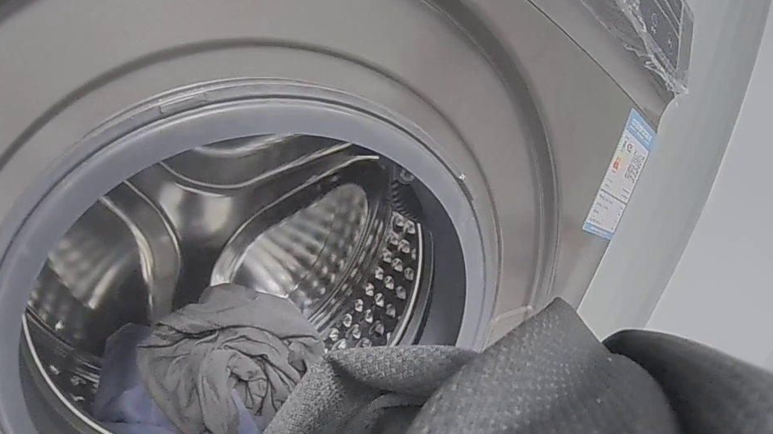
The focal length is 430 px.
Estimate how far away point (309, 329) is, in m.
0.434
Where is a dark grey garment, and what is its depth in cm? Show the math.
Pixel: (243, 342)
Edge pixels: (161, 411), (296, 307)
Apparent span = sqrt((296 - 161)^2 + (411 - 307)^2) = 170 px
True span: about 16.5 cm
Depth = focal length * true span / apparent span = 430 * 16.5 / 170 = 41.7 cm
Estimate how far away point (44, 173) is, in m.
0.136
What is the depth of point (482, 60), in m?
0.221
